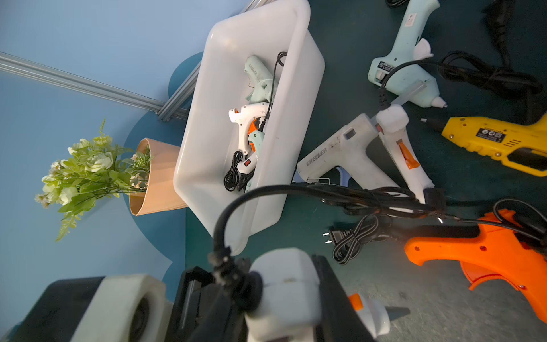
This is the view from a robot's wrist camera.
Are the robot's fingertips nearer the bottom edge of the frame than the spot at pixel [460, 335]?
No.

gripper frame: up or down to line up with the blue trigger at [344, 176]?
Move the gripper down.

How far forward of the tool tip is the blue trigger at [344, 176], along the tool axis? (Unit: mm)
203 millimetres in the pointing direction.

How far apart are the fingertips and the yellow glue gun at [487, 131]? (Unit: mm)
Around 265 millimetres, I'd say.

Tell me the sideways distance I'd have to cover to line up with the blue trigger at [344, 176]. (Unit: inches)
That's 4.4 inches right.

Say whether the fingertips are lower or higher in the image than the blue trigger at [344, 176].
In the image, the fingertips appear lower than the blue trigger at [344, 176].

